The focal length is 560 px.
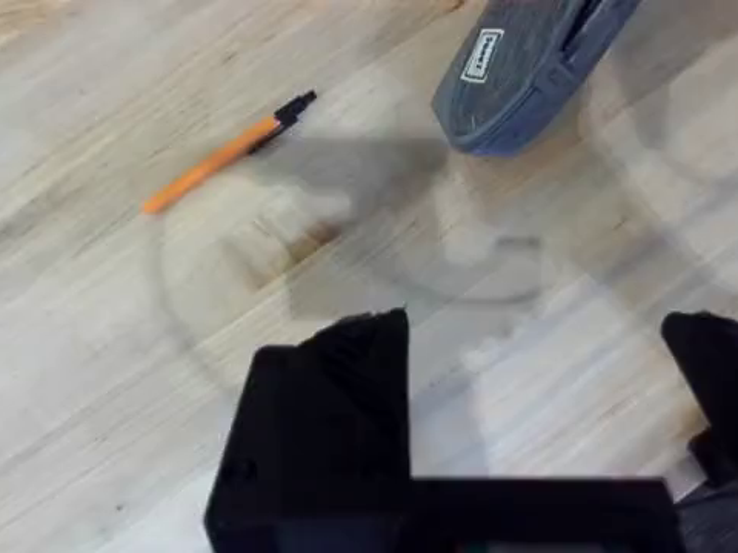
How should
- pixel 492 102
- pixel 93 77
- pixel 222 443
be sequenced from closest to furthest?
pixel 492 102, pixel 93 77, pixel 222 443

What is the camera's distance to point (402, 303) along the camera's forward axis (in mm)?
434

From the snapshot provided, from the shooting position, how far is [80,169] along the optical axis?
406 millimetres

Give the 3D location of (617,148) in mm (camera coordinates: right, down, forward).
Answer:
(199, -103, 436)

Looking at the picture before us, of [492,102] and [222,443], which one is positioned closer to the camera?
[492,102]

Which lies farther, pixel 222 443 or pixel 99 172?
pixel 222 443

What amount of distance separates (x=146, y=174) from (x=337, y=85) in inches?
5.90

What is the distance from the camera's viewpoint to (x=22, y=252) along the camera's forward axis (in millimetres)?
408

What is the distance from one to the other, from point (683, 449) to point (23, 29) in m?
0.600

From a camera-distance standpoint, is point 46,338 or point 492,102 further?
point 46,338

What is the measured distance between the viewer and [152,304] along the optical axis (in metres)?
0.419

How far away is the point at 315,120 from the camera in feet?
1.362

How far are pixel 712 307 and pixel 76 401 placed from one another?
51.0cm

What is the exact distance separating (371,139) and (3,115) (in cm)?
24.8

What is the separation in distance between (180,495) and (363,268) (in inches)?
8.72

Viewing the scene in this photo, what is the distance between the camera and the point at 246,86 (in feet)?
1.341

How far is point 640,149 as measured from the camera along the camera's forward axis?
1.437 ft

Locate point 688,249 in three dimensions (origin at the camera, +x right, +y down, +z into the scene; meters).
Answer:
(0.267, -0.023, 0.450)

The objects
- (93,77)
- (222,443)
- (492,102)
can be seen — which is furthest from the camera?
(222,443)

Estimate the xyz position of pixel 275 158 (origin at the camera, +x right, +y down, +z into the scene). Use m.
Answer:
(-0.067, -0.086, 0.415)

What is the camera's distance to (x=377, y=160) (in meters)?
0.422

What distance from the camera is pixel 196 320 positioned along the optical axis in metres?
0.423

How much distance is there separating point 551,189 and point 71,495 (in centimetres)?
43.0
